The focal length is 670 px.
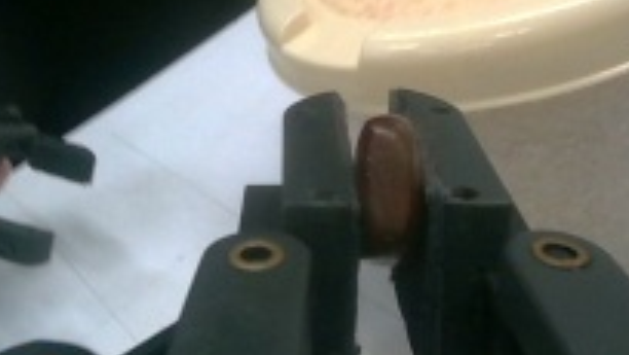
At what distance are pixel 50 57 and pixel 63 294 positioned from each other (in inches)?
34.49

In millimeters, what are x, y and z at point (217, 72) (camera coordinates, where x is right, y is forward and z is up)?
(-86, 590, 94)

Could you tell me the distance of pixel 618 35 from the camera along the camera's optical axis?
0.184 metres

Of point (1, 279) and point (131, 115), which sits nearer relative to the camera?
point (1, 279)

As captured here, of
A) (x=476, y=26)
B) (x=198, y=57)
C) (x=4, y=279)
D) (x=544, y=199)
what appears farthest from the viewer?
(x=198, y=57)

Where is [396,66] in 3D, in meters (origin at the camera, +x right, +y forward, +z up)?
(0.025, 0.203, 0.034)

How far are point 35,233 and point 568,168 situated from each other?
271 millimetres

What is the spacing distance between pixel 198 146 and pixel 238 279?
17.60 inches

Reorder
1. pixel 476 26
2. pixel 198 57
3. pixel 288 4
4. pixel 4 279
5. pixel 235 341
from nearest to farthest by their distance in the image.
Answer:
1. pixel 235 341
2. pixel 476 26
3. pixel 288 4
4. pixel 4 279
5. pixel 198 57

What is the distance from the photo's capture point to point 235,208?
43.4cm

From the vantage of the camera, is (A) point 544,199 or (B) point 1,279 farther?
(B) point 1,279

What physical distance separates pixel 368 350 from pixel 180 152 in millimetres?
251

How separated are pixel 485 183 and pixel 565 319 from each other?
0.023 meters

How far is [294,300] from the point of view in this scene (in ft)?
0.217

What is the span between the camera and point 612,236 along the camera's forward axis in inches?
9.57

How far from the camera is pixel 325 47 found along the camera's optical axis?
0.227m

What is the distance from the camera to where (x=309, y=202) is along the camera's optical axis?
0.263ft

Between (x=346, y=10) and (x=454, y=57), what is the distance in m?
0.067

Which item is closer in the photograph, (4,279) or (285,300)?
(285,300)

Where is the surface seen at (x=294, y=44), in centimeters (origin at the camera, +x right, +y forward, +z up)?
(-0.7, 23.8, 4.8)

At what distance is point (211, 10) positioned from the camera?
135.8 centimetres

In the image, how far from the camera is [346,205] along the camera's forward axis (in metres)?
0.080

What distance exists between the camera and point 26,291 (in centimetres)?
44.2
